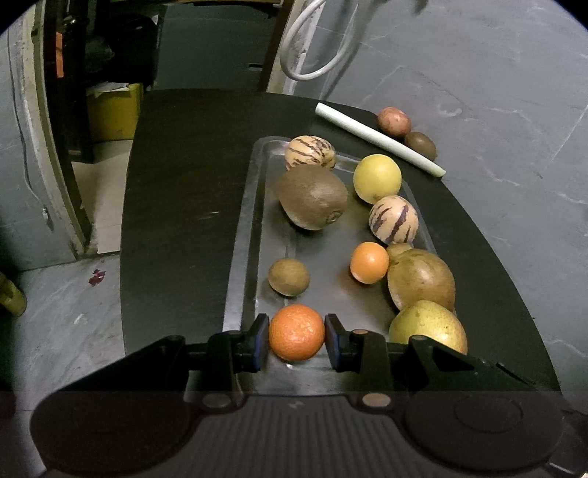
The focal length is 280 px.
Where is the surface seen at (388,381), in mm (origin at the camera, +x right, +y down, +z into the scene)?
(27, 37, 72)

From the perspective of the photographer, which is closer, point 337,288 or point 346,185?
point 337,288

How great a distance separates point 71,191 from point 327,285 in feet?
3.225

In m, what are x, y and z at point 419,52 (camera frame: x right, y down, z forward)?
(0.244, -0.408, 0.394)

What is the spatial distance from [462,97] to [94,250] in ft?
4.126

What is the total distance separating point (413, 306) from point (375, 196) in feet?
0.493

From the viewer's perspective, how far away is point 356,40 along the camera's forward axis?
53.4cm

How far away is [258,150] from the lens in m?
0.284

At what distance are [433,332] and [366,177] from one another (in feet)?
0.601

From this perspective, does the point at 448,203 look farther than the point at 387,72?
No

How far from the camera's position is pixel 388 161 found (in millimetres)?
274

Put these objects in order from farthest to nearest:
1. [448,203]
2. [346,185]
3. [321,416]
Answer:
[448,203] > [346,185] > [321,416]

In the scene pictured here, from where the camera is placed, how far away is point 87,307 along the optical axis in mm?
770

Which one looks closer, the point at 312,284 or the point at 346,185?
the point at 312,284

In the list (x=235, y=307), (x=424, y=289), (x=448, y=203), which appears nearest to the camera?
(x=235, y=307)

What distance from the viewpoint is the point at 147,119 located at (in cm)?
29.3

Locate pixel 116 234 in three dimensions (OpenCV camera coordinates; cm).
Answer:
(-76.2, -9.4, 96.6)

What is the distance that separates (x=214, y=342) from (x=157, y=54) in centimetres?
111.7

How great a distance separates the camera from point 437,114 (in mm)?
410

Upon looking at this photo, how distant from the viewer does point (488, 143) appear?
0.336 meters

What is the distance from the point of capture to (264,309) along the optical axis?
0.631ft

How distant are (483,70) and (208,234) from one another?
487mm

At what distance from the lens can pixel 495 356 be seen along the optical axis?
0.760 feet
